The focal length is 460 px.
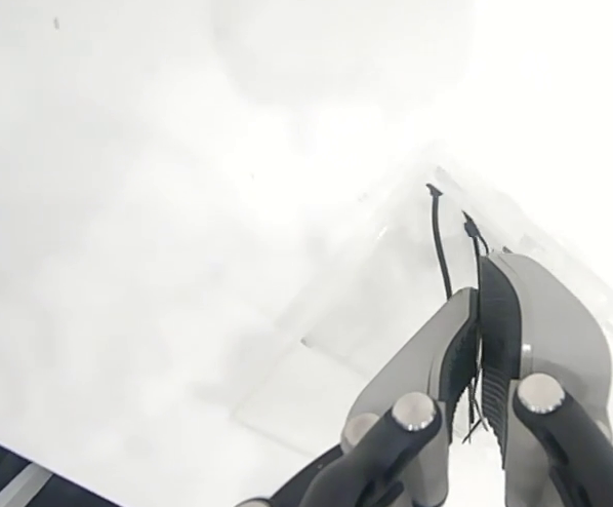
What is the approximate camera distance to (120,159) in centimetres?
16.8

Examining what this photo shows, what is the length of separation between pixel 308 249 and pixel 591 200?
0.095 meters

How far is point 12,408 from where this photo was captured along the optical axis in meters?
0.226

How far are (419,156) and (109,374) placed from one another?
5.68 inches

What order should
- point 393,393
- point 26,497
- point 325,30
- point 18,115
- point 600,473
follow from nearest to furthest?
point 600,473
point 393,393
point 325,30
point 18,115
point 26,497

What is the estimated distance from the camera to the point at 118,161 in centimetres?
16.8

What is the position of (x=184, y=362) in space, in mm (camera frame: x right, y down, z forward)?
(-41, 42, 196)

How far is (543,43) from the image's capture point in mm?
116

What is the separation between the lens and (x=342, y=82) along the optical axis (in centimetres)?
13.8

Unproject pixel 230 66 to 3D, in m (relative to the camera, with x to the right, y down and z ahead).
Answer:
(-0.018, -0.051, 0.147)

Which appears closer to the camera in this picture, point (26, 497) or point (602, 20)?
point (602, 20)

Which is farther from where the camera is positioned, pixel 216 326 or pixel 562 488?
pixel 216 326

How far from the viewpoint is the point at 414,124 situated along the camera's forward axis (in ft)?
0.447

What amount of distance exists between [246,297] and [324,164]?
57 mm

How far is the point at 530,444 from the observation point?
0.073 metres

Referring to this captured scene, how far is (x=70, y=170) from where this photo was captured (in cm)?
17.4

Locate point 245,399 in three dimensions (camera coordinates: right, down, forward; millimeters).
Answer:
(-21, 58, 197)

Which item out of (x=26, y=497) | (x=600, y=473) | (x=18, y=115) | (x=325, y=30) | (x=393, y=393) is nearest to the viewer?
(x=600, y=473)

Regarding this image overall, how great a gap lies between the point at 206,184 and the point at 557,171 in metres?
0.109

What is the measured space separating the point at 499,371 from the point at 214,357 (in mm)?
120

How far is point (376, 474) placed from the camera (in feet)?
0.247

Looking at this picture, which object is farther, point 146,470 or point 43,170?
point 146,470

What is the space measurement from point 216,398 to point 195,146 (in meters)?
0.098
